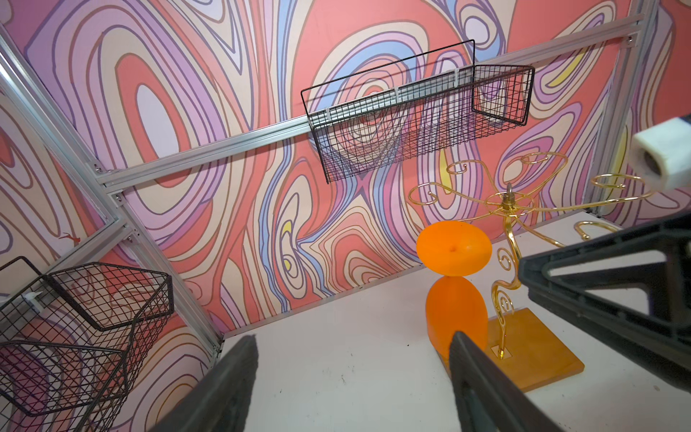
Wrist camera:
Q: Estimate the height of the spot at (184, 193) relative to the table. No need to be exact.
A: ~39cm
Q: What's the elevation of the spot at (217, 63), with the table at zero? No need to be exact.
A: ~59cm
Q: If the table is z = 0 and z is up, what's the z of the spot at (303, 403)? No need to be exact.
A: ~0cm
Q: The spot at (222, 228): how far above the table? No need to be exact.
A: ~29cm
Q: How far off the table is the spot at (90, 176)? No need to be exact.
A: ~47cm
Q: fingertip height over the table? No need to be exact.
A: ~43cm
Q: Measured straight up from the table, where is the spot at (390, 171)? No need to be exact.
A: ~28cm
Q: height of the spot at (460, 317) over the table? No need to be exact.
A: ~23cm
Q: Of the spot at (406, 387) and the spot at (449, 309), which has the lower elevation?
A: the spot at (406, 387)
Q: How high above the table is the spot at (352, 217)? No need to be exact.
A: ~20cm
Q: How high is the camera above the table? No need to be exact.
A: ~51cm
